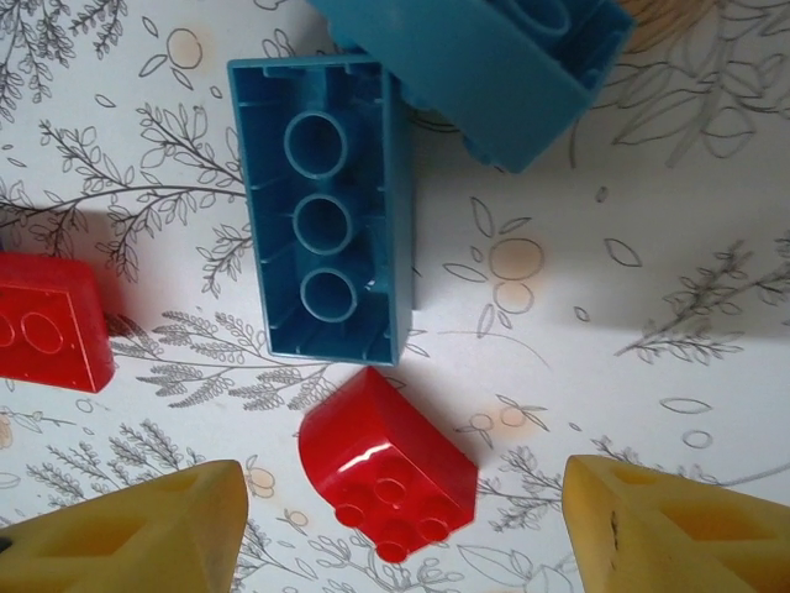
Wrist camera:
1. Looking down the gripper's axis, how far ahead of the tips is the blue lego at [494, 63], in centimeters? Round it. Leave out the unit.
1
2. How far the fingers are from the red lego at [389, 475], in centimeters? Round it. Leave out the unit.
4
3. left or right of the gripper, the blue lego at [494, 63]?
right
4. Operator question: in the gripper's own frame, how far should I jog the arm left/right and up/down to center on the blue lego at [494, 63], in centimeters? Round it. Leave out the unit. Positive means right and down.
(1, -7)
